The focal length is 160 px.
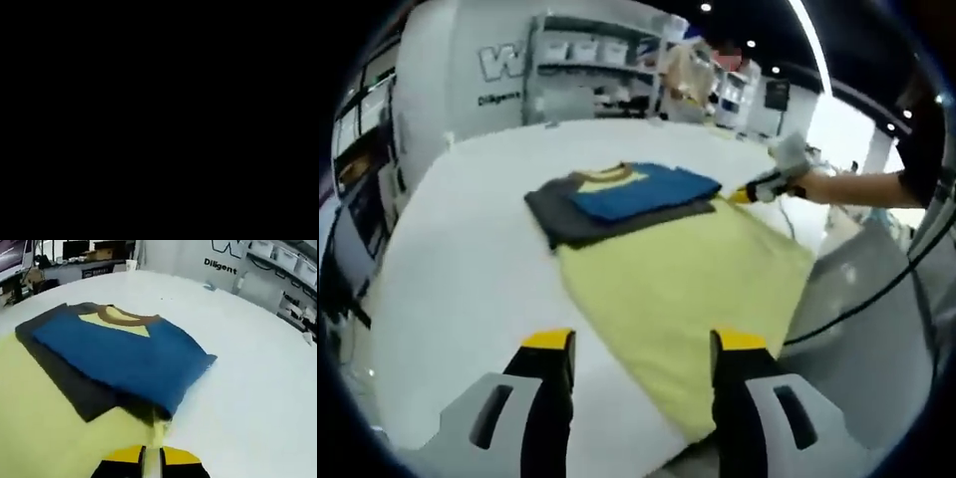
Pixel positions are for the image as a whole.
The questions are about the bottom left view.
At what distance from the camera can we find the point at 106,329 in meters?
0.258

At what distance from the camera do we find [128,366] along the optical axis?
192mm

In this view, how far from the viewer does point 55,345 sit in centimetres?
20.6

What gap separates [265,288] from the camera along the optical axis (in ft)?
4.226

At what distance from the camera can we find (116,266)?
7.000 feet

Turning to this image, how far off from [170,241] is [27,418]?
8.854ft

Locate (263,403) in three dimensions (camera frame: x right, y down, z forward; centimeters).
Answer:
(15.5, 5.9, 18.7)

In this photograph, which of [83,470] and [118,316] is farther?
[118,316]

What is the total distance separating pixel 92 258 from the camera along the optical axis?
178.7 centimetres

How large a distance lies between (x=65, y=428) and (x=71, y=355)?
10.7cm

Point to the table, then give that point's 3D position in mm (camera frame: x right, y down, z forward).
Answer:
(273, 411), at (170, 71, 175)

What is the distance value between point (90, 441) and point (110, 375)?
0.080m

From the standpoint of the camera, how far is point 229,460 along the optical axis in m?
0.120

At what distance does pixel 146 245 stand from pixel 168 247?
1.204 ft

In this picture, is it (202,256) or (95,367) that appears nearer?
(95,367)

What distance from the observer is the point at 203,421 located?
15.5 centimetres

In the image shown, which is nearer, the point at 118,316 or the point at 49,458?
the point at 49,458

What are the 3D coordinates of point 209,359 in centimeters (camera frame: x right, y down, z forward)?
(7.7, 0.0, 23.2)
